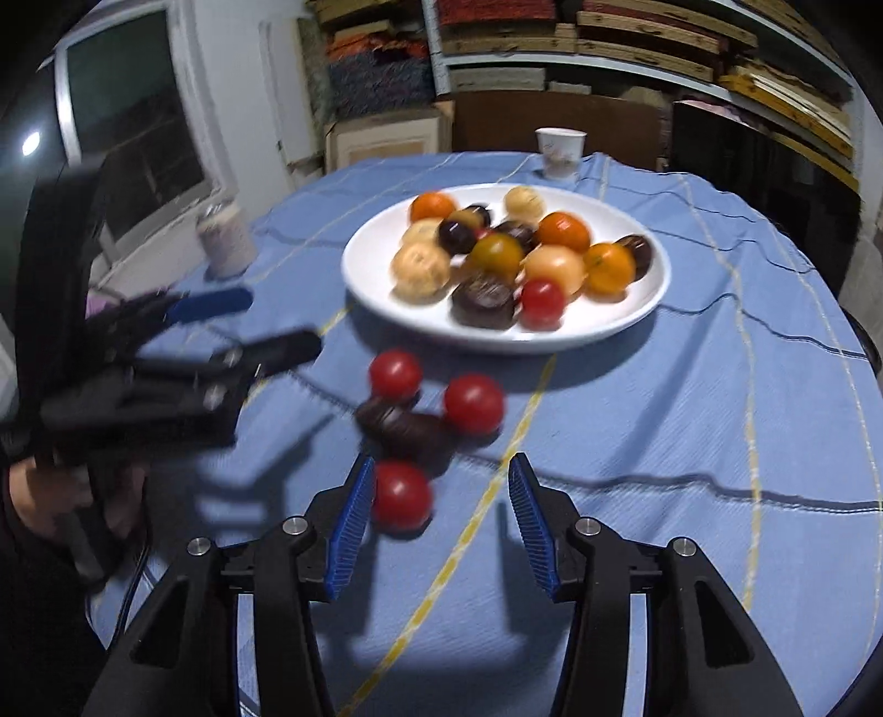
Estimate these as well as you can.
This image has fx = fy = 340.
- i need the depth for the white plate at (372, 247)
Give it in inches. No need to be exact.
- ~11 inches
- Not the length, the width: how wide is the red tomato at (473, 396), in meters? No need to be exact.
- ~0.03 meters
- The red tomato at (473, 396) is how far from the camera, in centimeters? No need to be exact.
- ~15 centimeters
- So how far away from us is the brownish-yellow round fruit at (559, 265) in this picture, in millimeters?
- ~210 millimeters
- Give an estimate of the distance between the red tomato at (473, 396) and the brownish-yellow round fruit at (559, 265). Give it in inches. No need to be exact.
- ~5 inches
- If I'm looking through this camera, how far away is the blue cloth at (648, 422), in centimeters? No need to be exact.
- ~16 centimeters
